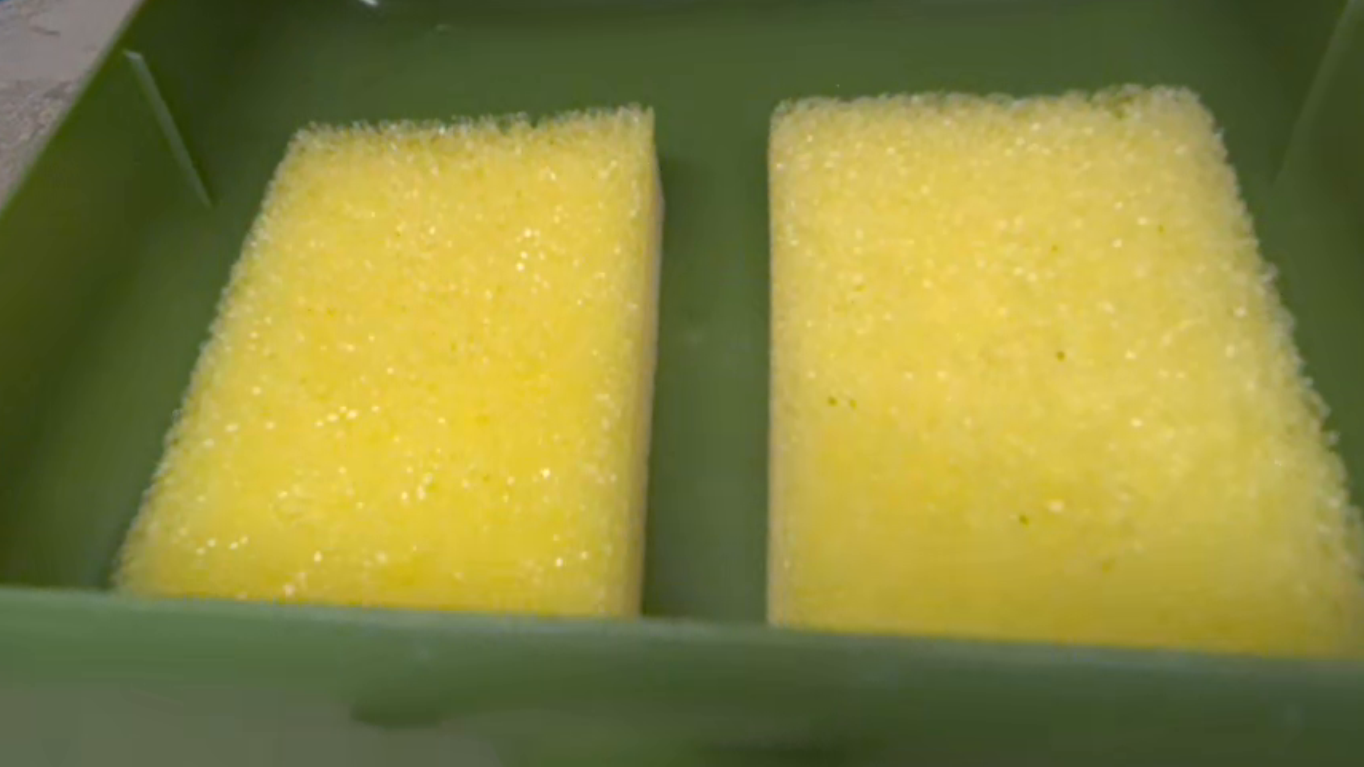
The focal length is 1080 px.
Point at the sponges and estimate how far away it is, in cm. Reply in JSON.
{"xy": [402, 370], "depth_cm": 16.6}
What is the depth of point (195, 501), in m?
0.157
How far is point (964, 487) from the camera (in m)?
0.144
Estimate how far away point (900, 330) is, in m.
0.162
